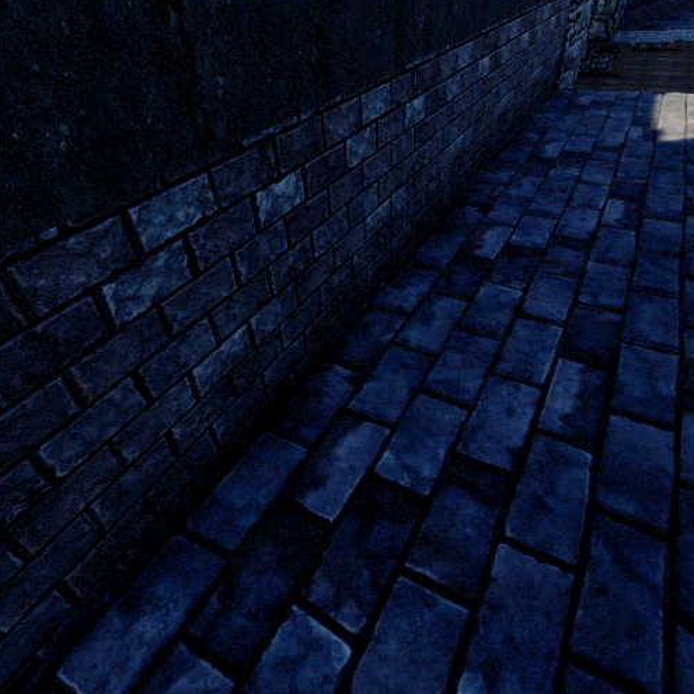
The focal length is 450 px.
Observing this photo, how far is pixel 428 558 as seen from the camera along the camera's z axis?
5.17 ft

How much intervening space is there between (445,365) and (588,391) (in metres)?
0.66

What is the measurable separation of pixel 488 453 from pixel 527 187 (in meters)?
2.88

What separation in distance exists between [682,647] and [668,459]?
0.71 m

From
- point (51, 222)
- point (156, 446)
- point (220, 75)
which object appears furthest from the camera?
point (156, 446)

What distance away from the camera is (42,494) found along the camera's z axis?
1.22m

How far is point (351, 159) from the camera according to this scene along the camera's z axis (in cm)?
211

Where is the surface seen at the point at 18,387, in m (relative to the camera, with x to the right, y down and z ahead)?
(-0.79, 0.10, 1.08)

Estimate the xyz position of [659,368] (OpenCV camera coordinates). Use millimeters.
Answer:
(1504, 99, 2175)

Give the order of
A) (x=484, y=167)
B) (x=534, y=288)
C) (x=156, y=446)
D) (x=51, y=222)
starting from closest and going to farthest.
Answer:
1. (x=51, y=222)
2. (x=156, y=446)
3. (x=534, y=288)
4. (x=484, y=167)

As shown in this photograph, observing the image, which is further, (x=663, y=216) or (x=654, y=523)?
(x=663, y=216)

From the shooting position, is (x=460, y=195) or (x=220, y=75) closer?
(x=220, y=75)

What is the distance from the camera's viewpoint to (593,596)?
1440 millimetres

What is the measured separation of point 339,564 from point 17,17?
1694 mm

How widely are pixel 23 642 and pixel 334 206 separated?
1.93 metres

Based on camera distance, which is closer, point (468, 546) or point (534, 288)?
point (468, 546)

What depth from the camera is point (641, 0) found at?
43.4 ft

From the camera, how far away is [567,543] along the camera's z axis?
157 centimetres

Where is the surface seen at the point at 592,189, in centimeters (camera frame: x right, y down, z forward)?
(206, -132, 377)

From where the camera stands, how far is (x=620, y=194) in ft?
12.2

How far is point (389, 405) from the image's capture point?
209cm

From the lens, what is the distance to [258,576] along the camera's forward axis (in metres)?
1.57

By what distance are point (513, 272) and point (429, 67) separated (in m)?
1.33
